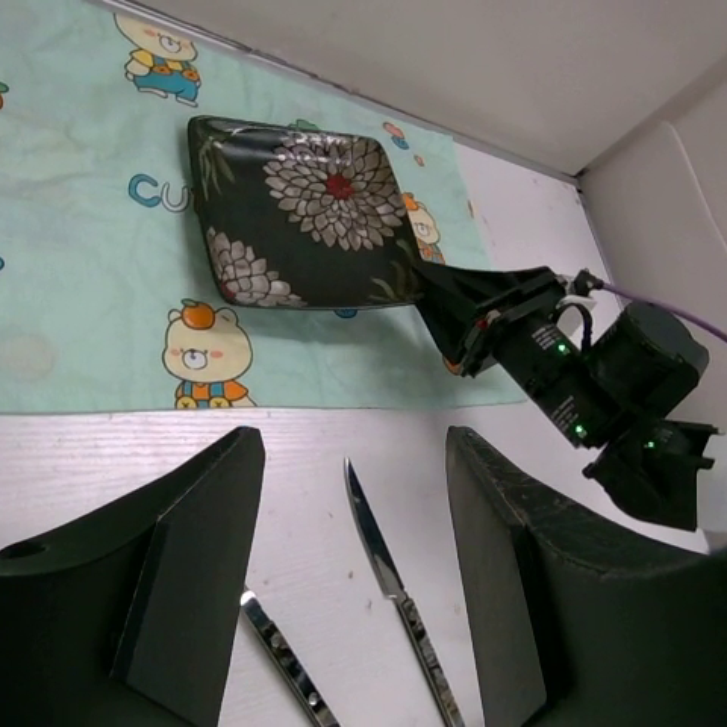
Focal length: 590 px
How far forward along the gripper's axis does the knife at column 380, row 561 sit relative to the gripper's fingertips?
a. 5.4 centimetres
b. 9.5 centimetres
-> b.
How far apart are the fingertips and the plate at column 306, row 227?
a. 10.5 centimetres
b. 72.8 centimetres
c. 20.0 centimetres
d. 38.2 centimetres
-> d.
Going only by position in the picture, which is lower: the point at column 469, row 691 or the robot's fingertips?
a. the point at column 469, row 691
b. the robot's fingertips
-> a.
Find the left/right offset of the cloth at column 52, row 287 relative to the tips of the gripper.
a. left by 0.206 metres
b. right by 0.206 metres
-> a.
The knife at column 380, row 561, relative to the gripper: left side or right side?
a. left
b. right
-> b.
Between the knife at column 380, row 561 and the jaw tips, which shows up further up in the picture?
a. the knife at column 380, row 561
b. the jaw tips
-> b.
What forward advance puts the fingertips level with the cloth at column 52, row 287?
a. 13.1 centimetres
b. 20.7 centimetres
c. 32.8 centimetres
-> b.
